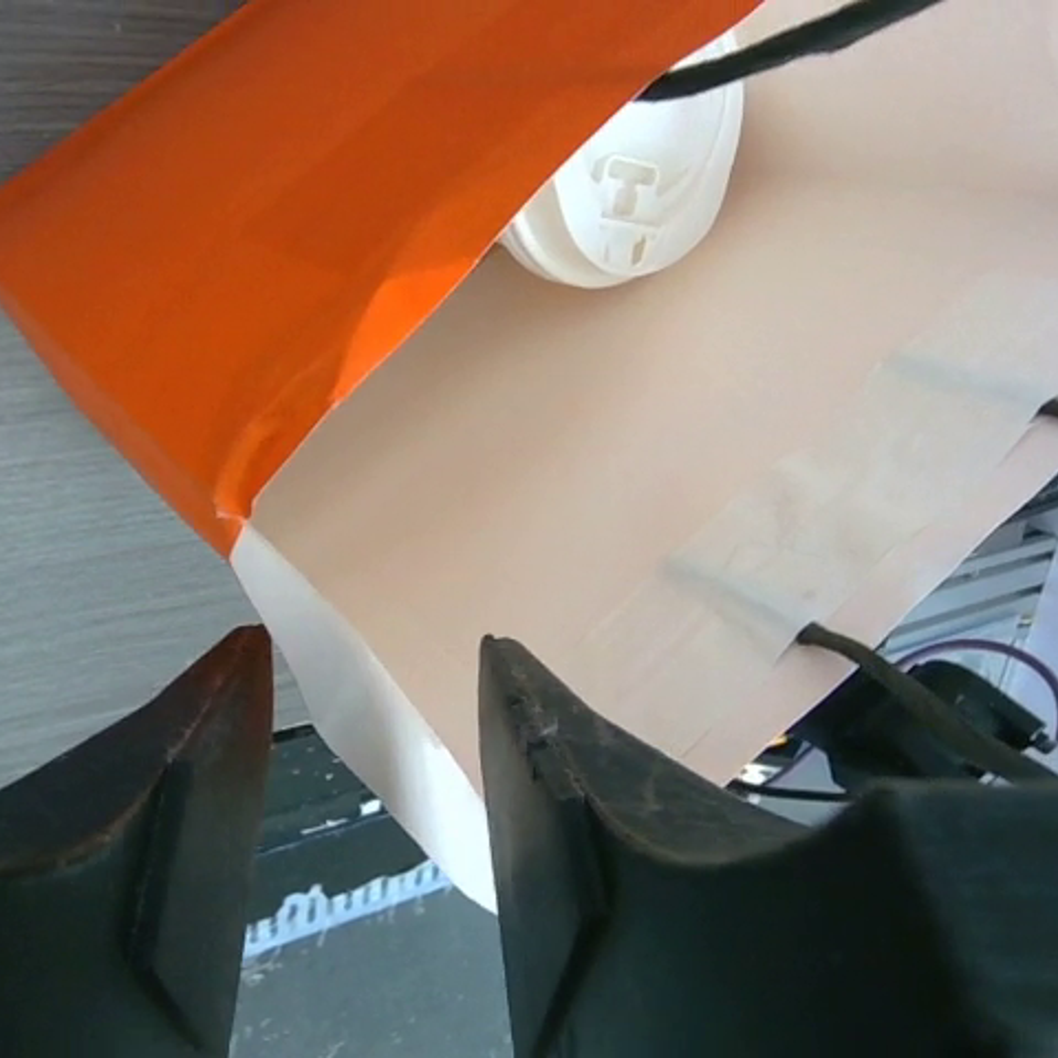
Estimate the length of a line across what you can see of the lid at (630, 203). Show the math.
Real span ≈ 7.8 cm
Edge pixels: (555, 279), (741, 93)
Span in pixels = sqrt((741 - 555)^2 + (279 - 93)^2) = 263 px
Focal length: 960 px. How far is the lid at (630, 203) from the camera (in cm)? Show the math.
Distance = focal length * real span / span in pixels = 960 * 7.8 / 263 = 28.5 cm
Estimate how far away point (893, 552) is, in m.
0.192
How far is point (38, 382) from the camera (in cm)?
34.6
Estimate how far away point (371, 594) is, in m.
0.253
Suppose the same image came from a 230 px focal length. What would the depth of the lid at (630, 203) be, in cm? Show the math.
Distance = focal length * real span / span in pixels = 230 * 7.8 / 263 = 6.8 cm
